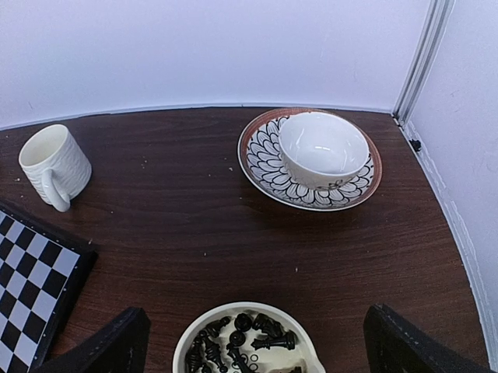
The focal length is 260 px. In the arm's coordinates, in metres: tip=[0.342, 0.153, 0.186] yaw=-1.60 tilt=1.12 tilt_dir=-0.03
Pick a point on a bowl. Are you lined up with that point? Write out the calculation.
Bowl: at (277, 359)
Where the gripper would land if it went straight down: (257, 353)
Gap right in the picture ≈ 0.019 m
Gap up in the picture ≈ -0.006 m
Picture right, in the arm's axes = (cos(yaw), sin(yaw)) = (cos(-1.60), sin(-1.60)) = (-0.029, -1.000)
Picture up, in the arm's axes = (-sin(yaw), cos(yaw)) = (1.000, -0.029)
Move = gap right * picture right + gap up * picture up = 0.019 * (-0.029, -1.000) + (-0.006) * (1.000, -0.029) = (-0.007, -0.019) m
Target = tip + move = (0.342, 0.153) + (-0.007, -0.019) = (0.335, 0.134) m
Distance to move = sqrt((-0.007)^2 + (-0.019)^2) = 0.02025 m
Lined up (within 0.02 m)? 0.02025 >= 0.02, so no
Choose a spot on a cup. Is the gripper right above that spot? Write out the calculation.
Cup: at (54, 163)
Where the gripper would land if it went straight down: (257, 353)
Gap right in the picture ≈ -0.271 m
Gap up in the picture ≈ 0.192 m
Picture right, in the arm's axes = (cos(yaw), sin(yaw)) = (cos(-1.60), sin(-1.60)) = (-0.029, -1.000)
Picture up, in the arm's axes = (-sin(yaw), cos(yaw)) = (1.000, -0.029)
Move = gap right * picture right + gap up * picture up = -0.271 * (-0.029, -1.000) + 0.192 * (1.000, -0.029) = (0.200, 0.265) m
Target = tip + move = (0.342, 0.153) + (0.200, 0.265) = (0.542, 0.418) m
Distance to move = sqrt(0.200^2 + 0.265^2) = 0.332 m
Lined up (within 0.02 m)? 0.332 >= 0.02, so no
